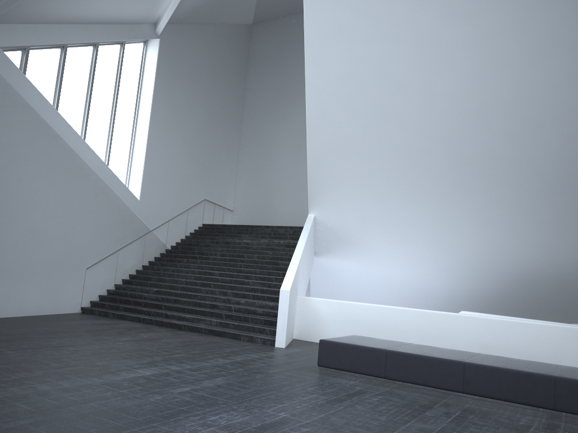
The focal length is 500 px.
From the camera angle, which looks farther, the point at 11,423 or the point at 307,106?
the point at 307,106

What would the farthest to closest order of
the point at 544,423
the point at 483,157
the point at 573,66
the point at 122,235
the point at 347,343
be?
the point at 122,235
the point at 483,157
the point at 573,66
the point at 347,343
the point at 544,423

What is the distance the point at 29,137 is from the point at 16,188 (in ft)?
4.29

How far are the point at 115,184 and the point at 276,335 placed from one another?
792 cm

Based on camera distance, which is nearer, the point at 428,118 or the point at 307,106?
the point at 428,118

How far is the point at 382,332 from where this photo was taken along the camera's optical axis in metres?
11.6

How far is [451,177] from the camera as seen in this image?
41.1 feet

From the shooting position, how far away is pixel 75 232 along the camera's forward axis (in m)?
14.1

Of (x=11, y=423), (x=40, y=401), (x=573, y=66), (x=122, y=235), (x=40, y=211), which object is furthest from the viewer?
(x=122, y=235)

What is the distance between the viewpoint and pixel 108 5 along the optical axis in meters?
13.6

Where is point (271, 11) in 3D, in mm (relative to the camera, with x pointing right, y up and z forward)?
(-837, 9974, 24334)

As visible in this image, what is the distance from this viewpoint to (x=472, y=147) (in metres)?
11.6

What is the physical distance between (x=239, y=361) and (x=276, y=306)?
13.6 ft

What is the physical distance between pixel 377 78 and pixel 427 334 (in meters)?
6.01

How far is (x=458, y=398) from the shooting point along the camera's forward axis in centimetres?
709

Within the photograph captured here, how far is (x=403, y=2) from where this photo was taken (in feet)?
33.4

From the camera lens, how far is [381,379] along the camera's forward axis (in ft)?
25.1

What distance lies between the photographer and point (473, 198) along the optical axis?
1257cm

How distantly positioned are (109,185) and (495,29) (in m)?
11.5

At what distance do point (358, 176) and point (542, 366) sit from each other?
800 cm

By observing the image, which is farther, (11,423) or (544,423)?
(544,423)

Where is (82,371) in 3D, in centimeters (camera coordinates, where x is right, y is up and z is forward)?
(-282, -213, 685)

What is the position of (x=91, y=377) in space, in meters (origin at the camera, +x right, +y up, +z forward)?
(-2.60, -2.11, 6.57)
